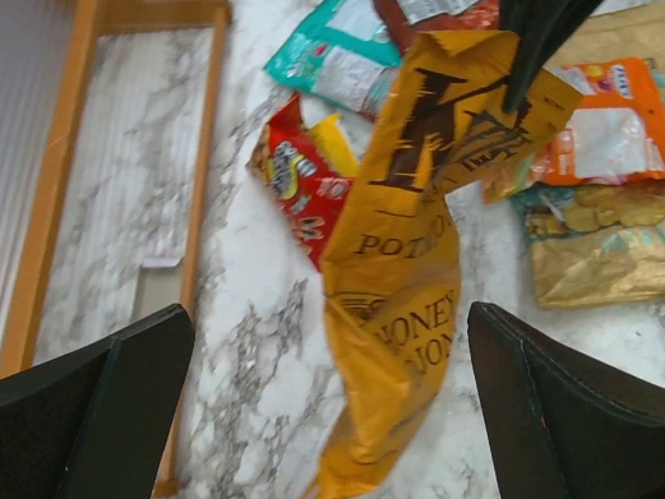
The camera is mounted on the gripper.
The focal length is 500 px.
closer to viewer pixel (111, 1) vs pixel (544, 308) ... Pixel (544, 308)
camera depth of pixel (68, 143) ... 0.360 m
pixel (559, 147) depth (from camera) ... 0.410 m
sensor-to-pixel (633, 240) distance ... 0.386 m
